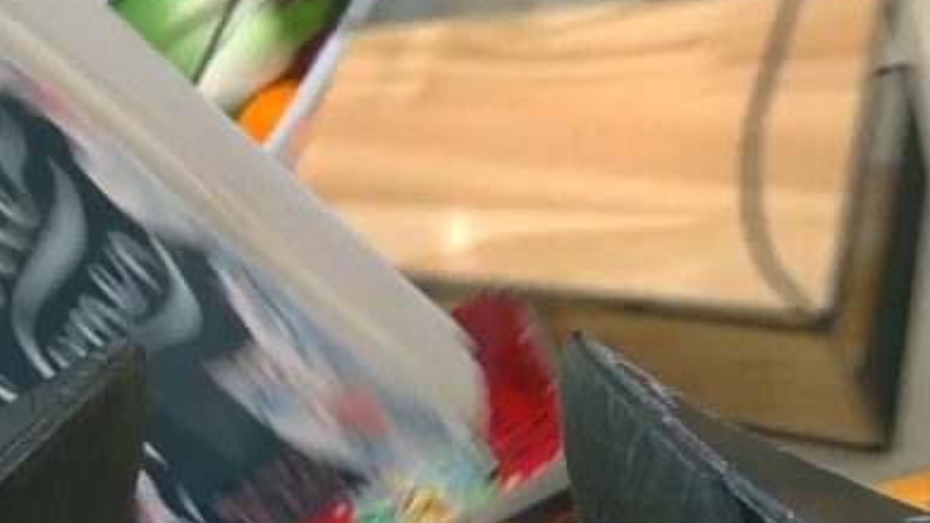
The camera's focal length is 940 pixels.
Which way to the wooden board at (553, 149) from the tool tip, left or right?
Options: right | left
right
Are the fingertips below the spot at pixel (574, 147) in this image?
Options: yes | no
yes
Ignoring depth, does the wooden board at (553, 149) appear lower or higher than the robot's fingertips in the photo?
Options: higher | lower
higher
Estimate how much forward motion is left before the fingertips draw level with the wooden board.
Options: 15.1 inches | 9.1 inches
9.1 inches
